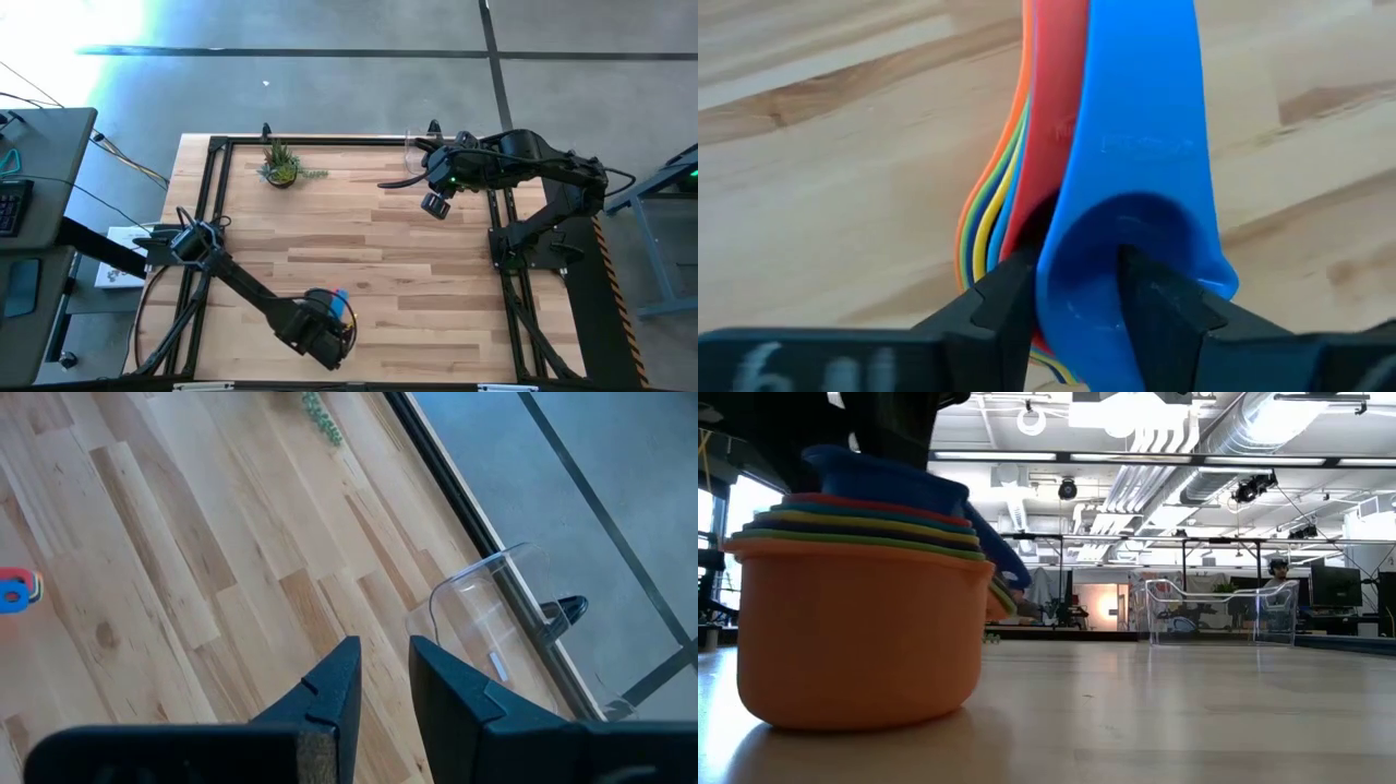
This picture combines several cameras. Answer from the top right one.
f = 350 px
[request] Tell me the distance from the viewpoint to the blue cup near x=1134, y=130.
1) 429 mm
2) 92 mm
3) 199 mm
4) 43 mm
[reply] 2) 92 mm
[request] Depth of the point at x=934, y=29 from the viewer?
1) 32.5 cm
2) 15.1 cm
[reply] 2) 15.1 cm
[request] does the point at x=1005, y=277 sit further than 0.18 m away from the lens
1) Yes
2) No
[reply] 2) No
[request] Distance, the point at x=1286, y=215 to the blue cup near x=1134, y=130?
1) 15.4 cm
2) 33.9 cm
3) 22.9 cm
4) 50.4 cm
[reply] 1) 15.4 cm
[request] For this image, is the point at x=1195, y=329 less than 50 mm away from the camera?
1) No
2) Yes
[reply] 1) No
